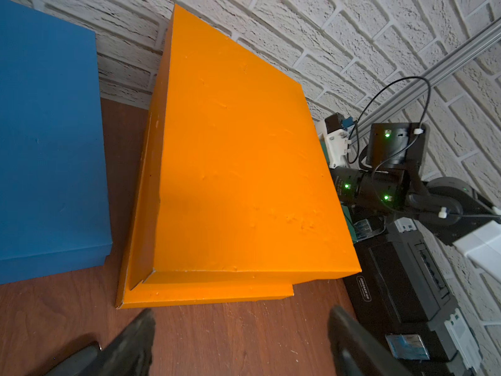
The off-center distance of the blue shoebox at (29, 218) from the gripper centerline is 8.3 inches left.
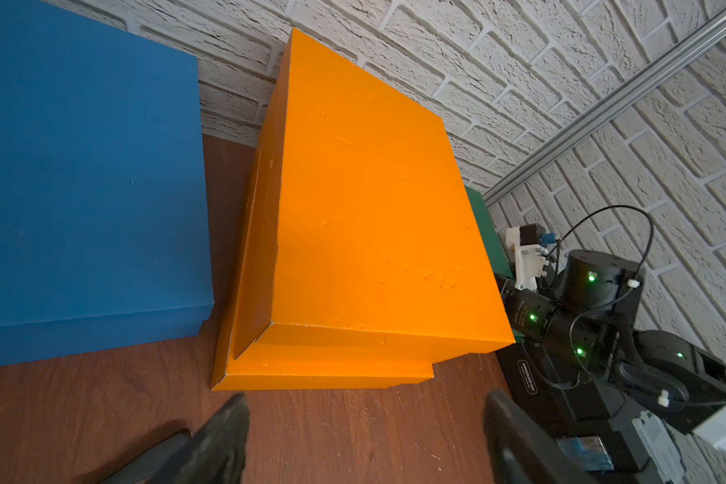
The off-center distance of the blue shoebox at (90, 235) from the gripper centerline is 9.2 inches left.
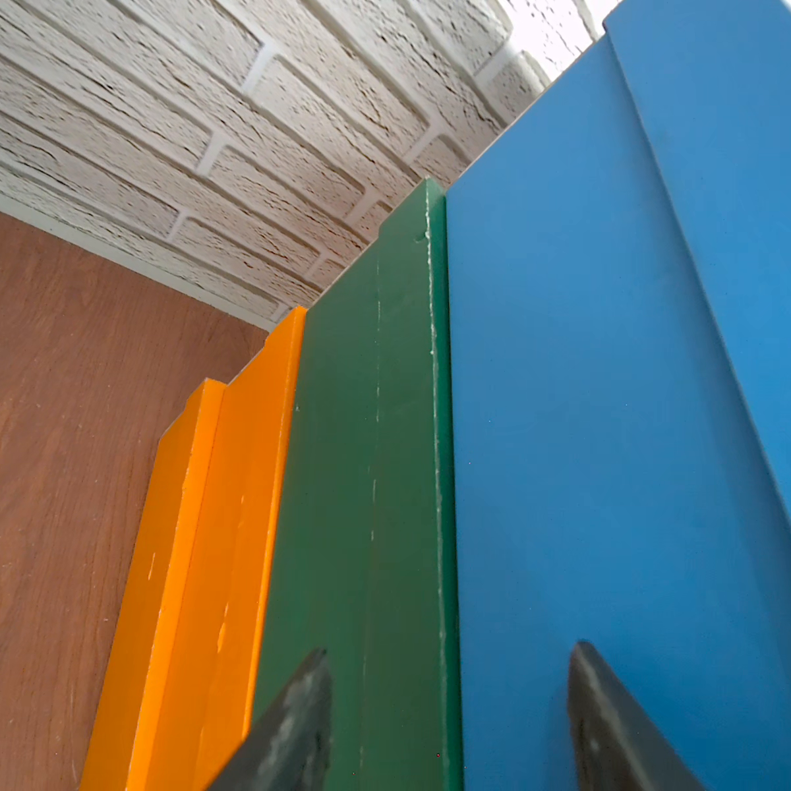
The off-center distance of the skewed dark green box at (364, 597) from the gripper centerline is 1.2 inches left.
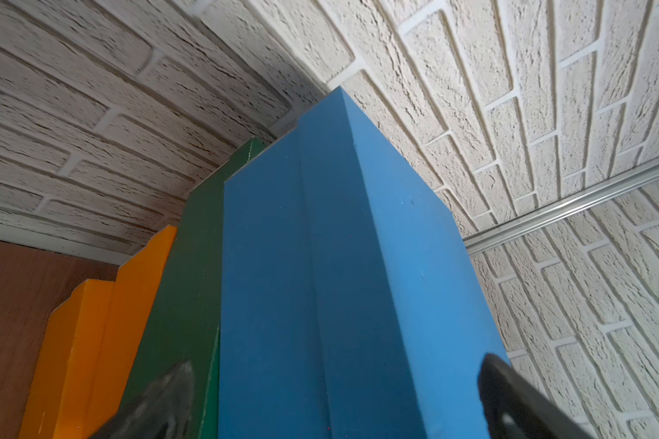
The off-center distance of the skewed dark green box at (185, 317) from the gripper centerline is 4.7 inches left.
